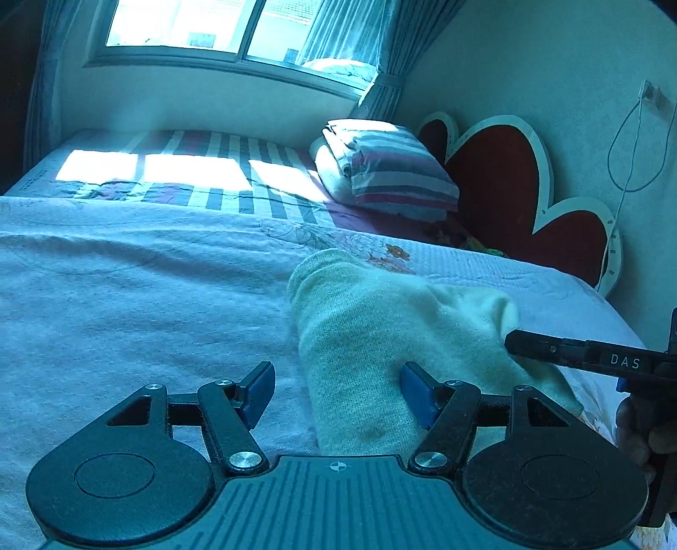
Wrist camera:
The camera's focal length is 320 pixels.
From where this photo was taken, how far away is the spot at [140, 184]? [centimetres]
Approximately 82.7 centimetres.

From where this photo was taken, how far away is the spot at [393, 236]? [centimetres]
Approximately 111.3 centimetres.

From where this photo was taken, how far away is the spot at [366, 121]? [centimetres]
Approximately 138.2 centimetres.

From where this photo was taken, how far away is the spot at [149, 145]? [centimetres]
Approximately 112.8 centimetres.

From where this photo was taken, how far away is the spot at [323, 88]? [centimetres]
Approximately 148.3 centimetres.

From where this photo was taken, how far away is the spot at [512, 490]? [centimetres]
Approximately 4.9 centimetres.

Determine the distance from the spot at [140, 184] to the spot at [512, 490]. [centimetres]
Approximately 109.9 centimetres.

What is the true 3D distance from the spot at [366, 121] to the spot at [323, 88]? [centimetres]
Approximately 38.1 centimetres.

